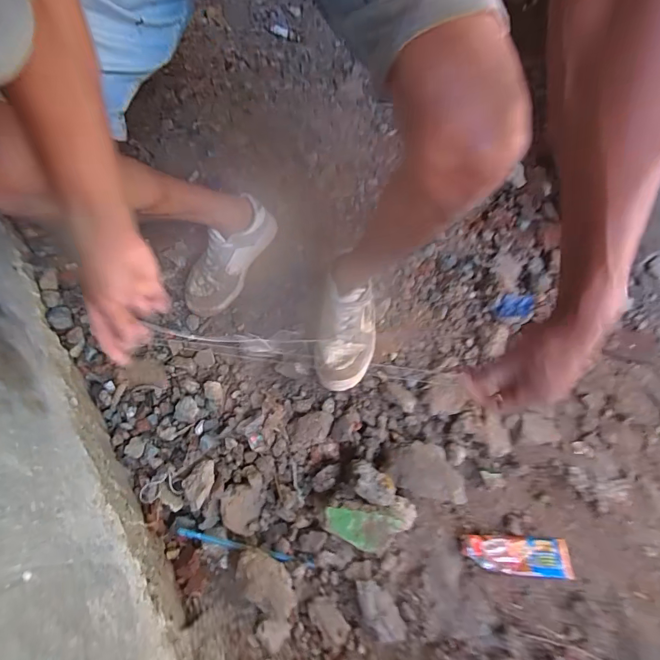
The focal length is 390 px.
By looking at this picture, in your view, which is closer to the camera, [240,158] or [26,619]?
[26,619]

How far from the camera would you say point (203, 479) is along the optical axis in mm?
618

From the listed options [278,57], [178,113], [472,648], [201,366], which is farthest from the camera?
[278,57]

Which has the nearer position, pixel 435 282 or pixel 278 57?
pixel 435 282

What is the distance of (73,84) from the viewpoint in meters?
0.320

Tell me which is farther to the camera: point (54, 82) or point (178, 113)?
point (178, 113)

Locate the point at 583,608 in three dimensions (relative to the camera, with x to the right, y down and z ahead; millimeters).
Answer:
(379, 417, 579)

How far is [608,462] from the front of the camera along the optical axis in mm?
682

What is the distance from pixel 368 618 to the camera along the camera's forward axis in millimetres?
567

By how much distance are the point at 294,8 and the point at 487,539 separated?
5.188 ft

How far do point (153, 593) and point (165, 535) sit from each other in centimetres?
14.5

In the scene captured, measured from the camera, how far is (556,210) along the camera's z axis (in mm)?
897

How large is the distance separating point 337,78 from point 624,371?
1036 mm

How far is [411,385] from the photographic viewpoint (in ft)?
2.293

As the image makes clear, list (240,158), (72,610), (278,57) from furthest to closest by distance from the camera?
(278,57) > (240,158) > (72,610)

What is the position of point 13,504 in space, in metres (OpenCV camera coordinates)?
(-0.279, 0.154, 0.341)

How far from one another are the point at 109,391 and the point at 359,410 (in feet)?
1.462

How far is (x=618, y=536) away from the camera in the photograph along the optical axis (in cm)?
62.6

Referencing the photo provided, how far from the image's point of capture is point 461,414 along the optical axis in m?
0.692

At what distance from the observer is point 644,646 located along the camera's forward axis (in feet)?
1.819

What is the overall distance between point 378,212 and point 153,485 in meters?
0.700

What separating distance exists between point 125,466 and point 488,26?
754mm

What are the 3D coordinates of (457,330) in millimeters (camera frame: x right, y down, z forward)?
(245, 1, 742)
